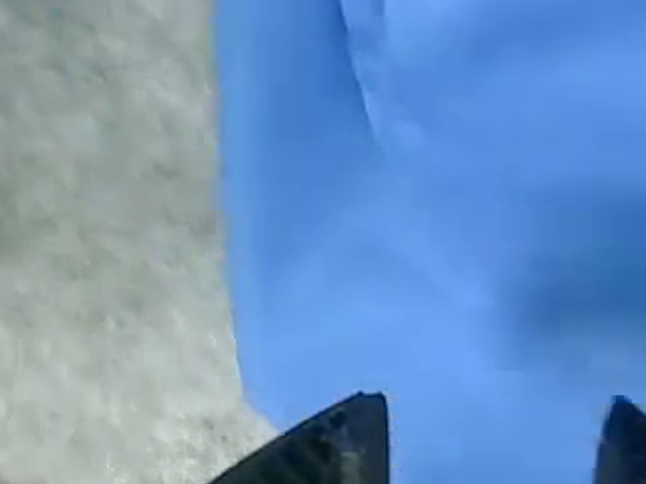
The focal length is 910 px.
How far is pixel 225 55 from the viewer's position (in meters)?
0.159

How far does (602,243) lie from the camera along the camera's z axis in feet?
0.534

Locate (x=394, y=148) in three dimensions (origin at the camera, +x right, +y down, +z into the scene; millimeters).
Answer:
(13, -17, 162)

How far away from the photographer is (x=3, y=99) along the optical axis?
6.89 inches

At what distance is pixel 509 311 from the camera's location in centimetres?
17.6

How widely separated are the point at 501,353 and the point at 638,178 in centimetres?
4.8

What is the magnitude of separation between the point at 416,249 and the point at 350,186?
0.058 ft

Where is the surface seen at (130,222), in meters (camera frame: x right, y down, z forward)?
(-0.037, -0.004, 0.184)

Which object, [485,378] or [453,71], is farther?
[485,378]

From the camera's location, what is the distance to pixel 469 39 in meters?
0.148

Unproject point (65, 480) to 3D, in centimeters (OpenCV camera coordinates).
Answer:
(-6.3, 5.9, 23.5)

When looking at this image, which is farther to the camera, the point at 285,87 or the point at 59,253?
the point at 59,253

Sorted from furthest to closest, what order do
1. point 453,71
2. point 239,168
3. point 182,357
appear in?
1. point 182,357
2. point 239,168
3. point 453,71

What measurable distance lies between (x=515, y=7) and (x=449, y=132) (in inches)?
0.97

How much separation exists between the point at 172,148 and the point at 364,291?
4.5 centimetres

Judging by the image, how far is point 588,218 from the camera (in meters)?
0.161

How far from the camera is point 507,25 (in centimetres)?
14.5

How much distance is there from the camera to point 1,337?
0.210 meters

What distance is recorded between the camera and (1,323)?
0.208 m

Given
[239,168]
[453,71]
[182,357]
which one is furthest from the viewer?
[182,357]
